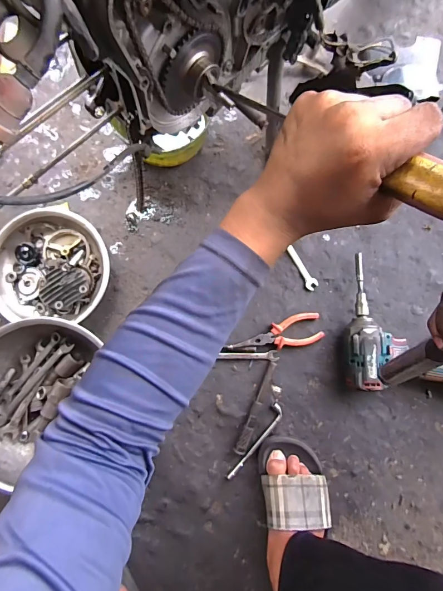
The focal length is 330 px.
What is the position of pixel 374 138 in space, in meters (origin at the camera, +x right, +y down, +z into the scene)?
(0.084, -0.086, 0.180)

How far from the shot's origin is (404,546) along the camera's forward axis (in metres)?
0.564

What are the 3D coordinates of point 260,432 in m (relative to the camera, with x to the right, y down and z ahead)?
(0.069, 0.244, 0.585)

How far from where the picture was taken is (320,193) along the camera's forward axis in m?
0.209

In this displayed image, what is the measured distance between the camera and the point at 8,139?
199mm

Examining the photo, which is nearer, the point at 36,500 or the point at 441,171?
the point at 441,171

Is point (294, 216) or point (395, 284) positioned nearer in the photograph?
point (294, 216)

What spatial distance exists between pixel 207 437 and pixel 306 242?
0.398 metres

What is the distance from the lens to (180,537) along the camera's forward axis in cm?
57.1

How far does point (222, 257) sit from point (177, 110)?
7.90 inches

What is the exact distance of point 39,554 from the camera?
184 millimetres

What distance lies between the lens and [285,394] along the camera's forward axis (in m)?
0.594

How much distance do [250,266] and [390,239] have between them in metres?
0.476

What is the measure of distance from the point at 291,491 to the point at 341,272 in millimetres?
383

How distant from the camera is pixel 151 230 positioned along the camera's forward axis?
0.613 metres

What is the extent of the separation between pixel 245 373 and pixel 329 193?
0.439 metres

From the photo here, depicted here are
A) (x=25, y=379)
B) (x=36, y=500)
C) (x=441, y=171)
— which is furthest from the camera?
(x=25, y=379)

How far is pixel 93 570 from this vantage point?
0.640 ft

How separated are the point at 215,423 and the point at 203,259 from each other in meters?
0.429

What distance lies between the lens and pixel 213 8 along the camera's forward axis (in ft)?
0.915

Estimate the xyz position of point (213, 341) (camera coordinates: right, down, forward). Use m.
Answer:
(-0.006, 0.036, 0.256)

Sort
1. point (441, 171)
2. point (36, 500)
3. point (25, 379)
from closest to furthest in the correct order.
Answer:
point (441, 171)
point (36, 500)
point (25, 379)
